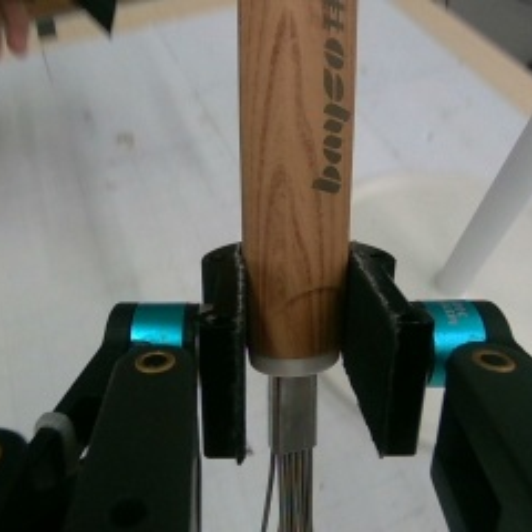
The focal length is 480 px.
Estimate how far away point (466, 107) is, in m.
0.436
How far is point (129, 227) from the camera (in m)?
0.361
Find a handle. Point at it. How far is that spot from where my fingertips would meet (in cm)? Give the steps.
Where the fingertips would meet: at (281, 293), depth ≈ 11.2 cm
Handle: at (298, 32), depth ≈ 8.0 cm
Forward = object depth - fingertip depth = 8.0 - 11.2 = -3.2 cm
Right of the fingertips ≈ 0.0 cm
Down from the fingertips ≈ -4.5 cm
Straight-line distance = √(forward² + right² + down²) = √((-3.2)² + 0.0² + (-4.5)²) = 5.5 cm
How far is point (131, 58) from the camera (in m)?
0.496
